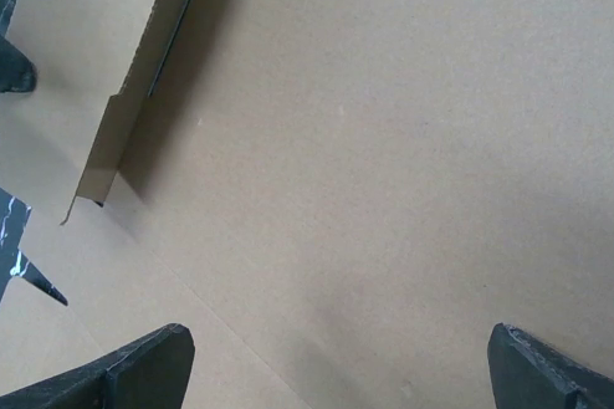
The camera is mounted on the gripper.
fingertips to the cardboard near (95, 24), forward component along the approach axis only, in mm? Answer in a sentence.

The gripper's remaining advance to be level with the cardboard near (95, 24) is 127 millimetres.

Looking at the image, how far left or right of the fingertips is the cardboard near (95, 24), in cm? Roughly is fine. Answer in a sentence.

Seen from the wrist camera, the cardboard near (95, 24) is offset from the fingertips by 10 centimetres left.

